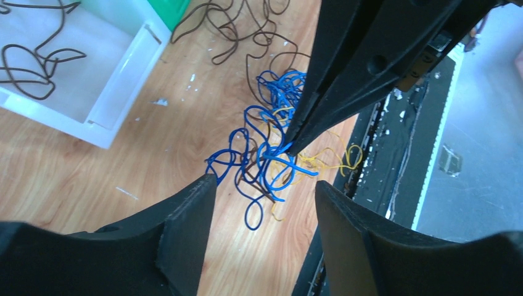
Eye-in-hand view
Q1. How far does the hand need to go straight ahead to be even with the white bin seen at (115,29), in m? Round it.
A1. ~0.16 metres.

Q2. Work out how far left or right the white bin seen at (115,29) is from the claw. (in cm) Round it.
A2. 15 centimetres to the left.

